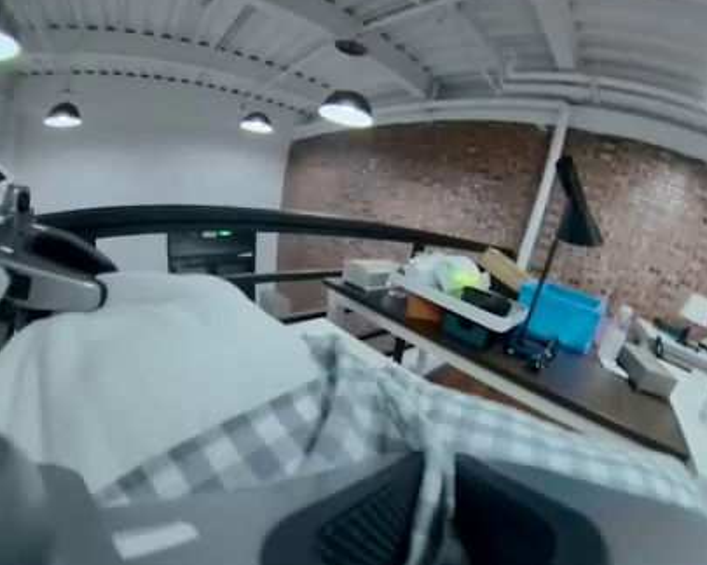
[request] depth from camera for the spot at (517, 292)
[reply] 0.87 meters.
[request] Please report the distance between the lens and the spot at (447, 297).
[reply] 0.63 meters.
[request] How much distance separates the camera from the spot at (433, 224)?
[reply] 3.26 meters.
[request] what depth is the spot at (250, 182) at
[reply] 5.94 meters.
[request] In this picture, how far from the camera is the spot at (248, 117)?
[reply] 4.24 meters.
[request] please estimate depth for the spot at (596, 159)
[reply] 1.74 meters.
[request] Give the 3D distance separating the spot at (596, 159) and the spot at (250, 182).
[reply] 6.19 meters.
